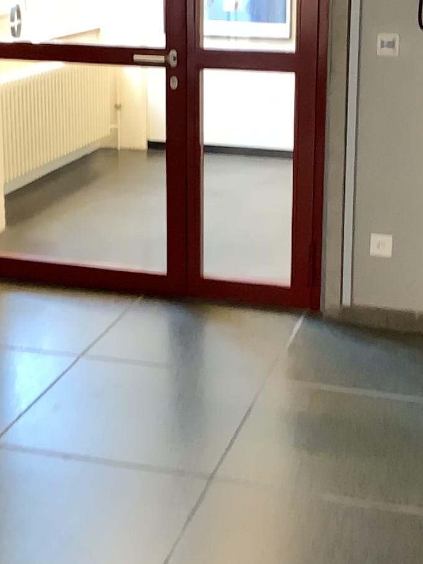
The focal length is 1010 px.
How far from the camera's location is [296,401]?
3494mm

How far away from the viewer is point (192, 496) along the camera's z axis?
296 centimetres

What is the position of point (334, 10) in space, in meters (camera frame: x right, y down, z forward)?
(0.48, -1.05, 3.78)

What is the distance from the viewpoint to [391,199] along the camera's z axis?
13.0 ft

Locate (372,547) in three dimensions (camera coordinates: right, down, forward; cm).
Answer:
(42, 68, 272)

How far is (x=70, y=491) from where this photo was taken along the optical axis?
2.99 metres

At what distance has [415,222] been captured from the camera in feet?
13.0

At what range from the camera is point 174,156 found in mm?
4146

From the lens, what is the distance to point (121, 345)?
155 inches

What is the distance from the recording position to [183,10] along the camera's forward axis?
3989mm

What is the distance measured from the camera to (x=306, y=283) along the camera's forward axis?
424 cm
